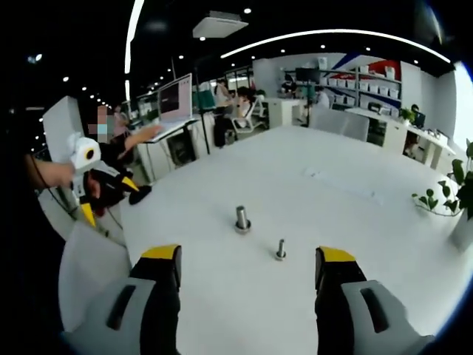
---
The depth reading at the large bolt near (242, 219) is 32.7 cm.
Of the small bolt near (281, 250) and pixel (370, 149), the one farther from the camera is pixel (370, 149).
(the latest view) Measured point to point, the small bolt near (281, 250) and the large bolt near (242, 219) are 10.4 cm apart.
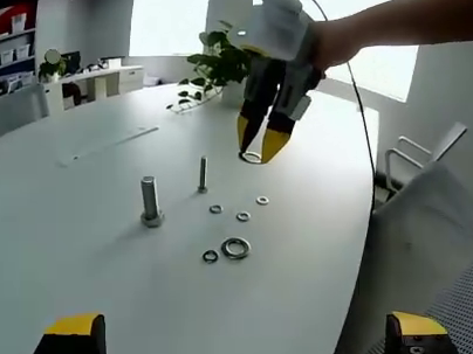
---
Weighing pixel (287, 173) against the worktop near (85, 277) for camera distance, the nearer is the worktop near (85, 277).
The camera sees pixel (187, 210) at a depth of 35.9 cm.
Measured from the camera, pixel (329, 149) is 66.9 cm away.
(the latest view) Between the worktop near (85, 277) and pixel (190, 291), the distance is 12.5 cm.
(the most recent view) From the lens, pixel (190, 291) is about 23.7 cm away.
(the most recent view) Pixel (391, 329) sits 7.6 cm from the camera.
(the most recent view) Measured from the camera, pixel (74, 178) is 41.1 cm away.
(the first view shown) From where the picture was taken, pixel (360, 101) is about 327.2 cm away.
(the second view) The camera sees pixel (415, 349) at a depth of 5.7 cm.
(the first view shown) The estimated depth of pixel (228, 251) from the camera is 30.3 cm.
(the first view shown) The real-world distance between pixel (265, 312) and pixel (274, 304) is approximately 2.1 cm.
